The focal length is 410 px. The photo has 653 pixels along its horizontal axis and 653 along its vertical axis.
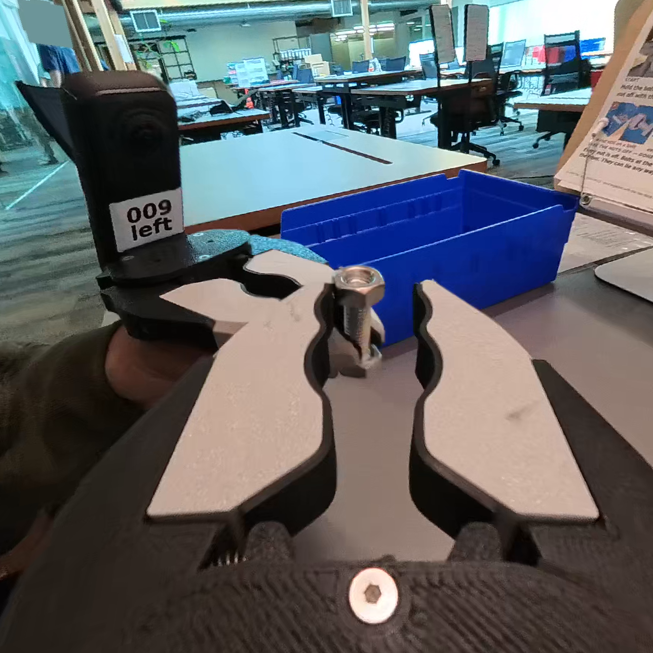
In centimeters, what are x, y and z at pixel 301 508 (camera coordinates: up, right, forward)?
(-3.2, -0.4, 7.4)

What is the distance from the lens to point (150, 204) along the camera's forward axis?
223mm

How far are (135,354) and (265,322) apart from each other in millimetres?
144

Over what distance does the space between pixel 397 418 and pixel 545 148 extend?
471.0 cm

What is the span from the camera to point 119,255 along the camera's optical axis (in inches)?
9.01

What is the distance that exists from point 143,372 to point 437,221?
1.564ft

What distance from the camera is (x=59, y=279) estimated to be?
278.6 cm

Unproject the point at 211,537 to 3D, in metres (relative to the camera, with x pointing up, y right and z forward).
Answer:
(-0.031, -0.016, 0.063)

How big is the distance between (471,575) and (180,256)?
0.200 meters

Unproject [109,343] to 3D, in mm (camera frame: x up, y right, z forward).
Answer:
(-8, -122, 252)

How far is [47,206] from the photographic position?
14.949ft

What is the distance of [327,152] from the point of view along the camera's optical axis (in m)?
1.162

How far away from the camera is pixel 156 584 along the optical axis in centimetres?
5.9

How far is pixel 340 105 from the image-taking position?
4.834m

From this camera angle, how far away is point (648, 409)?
29.0 cm

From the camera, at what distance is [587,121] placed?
1.357ft

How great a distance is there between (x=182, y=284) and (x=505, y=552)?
17.5cm
